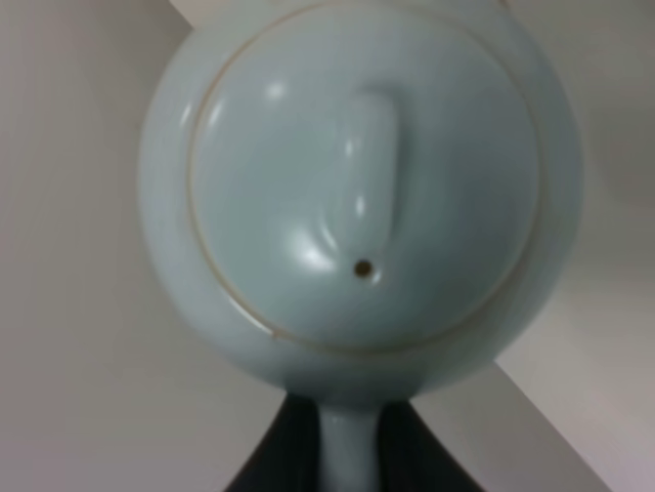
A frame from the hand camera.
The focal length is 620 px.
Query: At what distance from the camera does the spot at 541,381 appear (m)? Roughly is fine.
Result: Its depth is about 0.25 meters.
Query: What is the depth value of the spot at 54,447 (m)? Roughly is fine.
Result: Approximately 0.27 meters.
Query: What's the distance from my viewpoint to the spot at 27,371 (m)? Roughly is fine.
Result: 0.28 meters from the camera.
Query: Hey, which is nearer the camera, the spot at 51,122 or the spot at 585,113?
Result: The spot at 585,113 is nearer.
